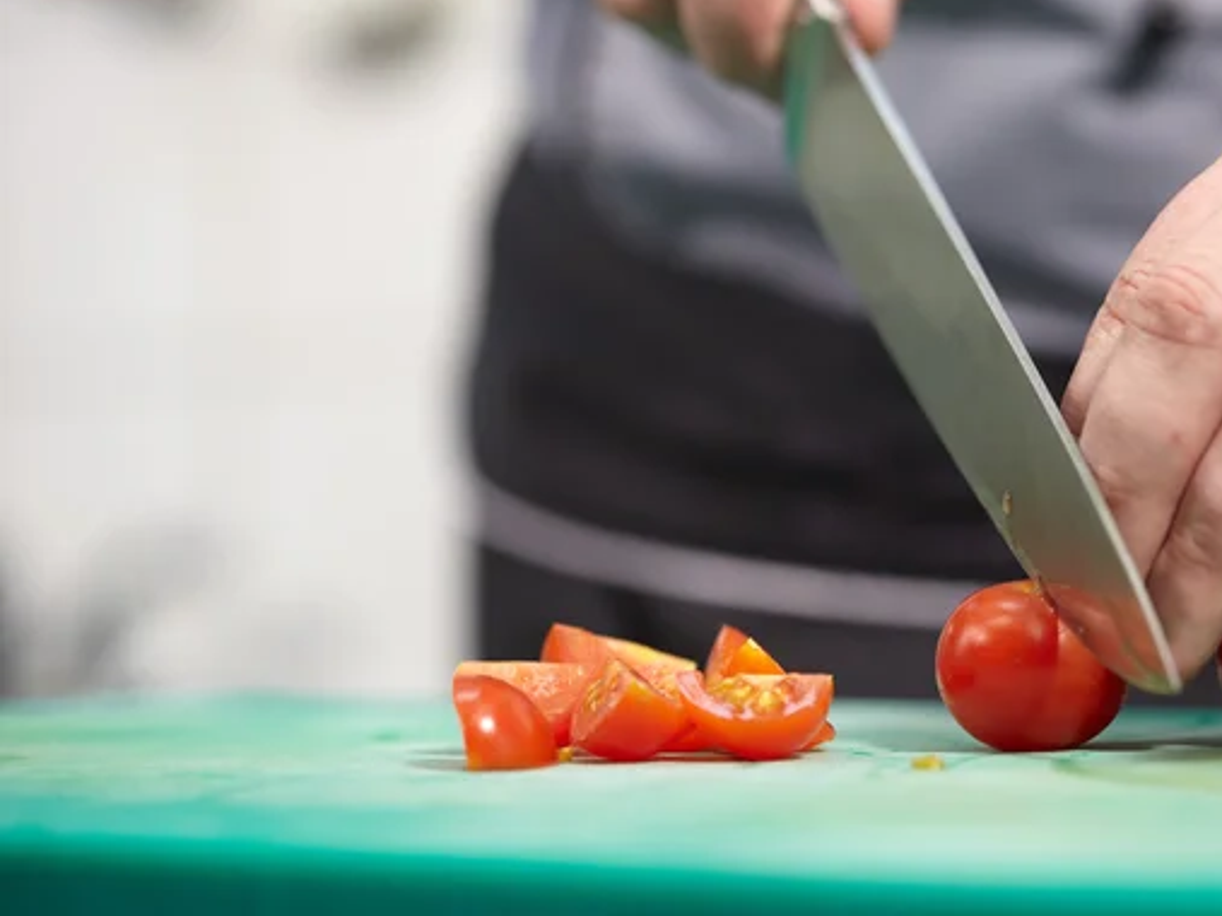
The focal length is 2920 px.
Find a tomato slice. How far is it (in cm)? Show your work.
Pixel: (758, 712)
Endpoints: (688, 709), (827, 714)
Span in the image = √((827 - 688)² + (714 - 709)²) = 139 px
Physical span ≈ 2.5 cm
Depth = focal length × physical span / span in the image = 2920 × 2.5 / 139 = 52.5 cm
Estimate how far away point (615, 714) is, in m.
0.507
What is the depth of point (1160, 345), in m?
0.492
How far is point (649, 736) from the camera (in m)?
0.510
